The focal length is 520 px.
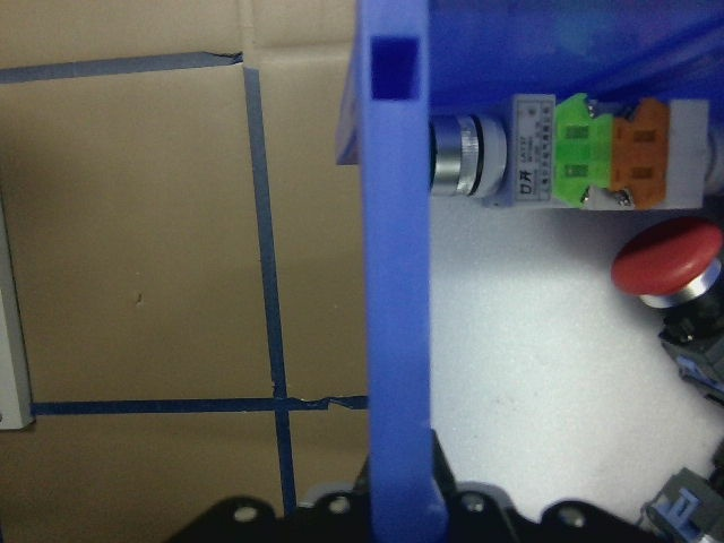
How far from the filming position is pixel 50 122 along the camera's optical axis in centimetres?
35.6

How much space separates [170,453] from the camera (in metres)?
0.382

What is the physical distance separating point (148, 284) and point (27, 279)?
0.091 meters

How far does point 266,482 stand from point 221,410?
0.207 ft

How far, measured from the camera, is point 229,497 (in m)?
0.398

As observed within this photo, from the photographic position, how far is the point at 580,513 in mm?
105

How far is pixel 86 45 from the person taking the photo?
0.346 m

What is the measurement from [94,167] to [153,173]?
0.043 metres

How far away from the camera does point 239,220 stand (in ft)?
1.160

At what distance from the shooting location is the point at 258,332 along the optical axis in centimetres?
36.6

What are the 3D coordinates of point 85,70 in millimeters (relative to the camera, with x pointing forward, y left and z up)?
(350, 189, 134)

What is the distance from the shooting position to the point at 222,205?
35.2 centimetres

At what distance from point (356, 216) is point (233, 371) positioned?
5.53 inches

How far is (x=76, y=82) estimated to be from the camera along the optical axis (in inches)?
13.81

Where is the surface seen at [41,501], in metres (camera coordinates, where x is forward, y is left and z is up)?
(0.402, 0.252, -0.179)

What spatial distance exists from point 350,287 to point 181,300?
120mm

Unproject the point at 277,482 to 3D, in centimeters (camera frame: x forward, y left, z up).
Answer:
(38.2, 6.5, -15.5)

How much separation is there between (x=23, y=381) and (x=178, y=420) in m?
0.120
